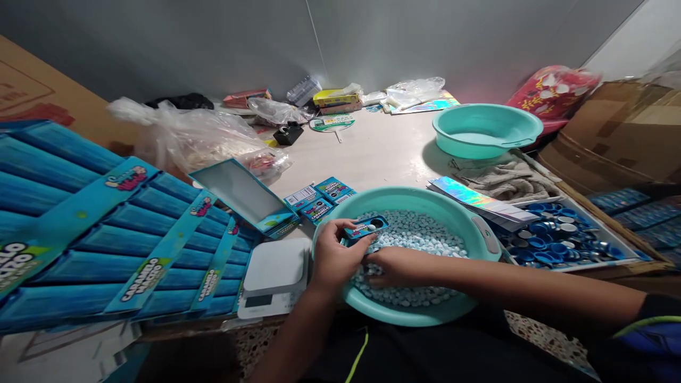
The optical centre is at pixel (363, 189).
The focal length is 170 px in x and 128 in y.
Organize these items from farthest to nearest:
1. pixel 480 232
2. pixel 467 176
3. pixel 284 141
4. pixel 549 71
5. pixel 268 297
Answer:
pixel 549 71 > pixel 284 141 > pixel 467 176 > pixel 268 297 > pixel 480 232

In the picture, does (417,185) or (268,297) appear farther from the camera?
(417,185)

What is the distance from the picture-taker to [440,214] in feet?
1.297

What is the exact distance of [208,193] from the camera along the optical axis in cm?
30.9

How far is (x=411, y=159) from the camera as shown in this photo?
0.613 m

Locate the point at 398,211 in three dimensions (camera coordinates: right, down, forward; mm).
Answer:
(93, 78, 455)

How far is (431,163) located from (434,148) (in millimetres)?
98

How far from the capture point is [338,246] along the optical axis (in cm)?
25.7

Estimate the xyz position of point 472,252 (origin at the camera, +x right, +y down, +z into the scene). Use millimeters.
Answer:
(204, 156, 319)

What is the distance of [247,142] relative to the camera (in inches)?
25.55

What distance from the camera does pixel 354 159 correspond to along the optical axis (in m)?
0.659

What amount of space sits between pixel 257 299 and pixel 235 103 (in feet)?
3.563

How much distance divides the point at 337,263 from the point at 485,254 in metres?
0.249

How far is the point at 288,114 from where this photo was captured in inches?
31.49

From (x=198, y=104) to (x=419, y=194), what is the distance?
3.552 ft

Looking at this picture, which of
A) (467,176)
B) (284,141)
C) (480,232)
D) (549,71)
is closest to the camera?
(480,232)

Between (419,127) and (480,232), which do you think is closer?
(480,232)

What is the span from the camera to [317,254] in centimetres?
25.0

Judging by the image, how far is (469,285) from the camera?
0.226m

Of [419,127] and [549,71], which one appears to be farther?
[549,71]

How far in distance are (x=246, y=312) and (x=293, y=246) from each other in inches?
6.79

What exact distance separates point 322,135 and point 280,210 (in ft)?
1.719

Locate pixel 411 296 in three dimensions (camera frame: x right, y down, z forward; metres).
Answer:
(0.080, 0.233, 0.280)
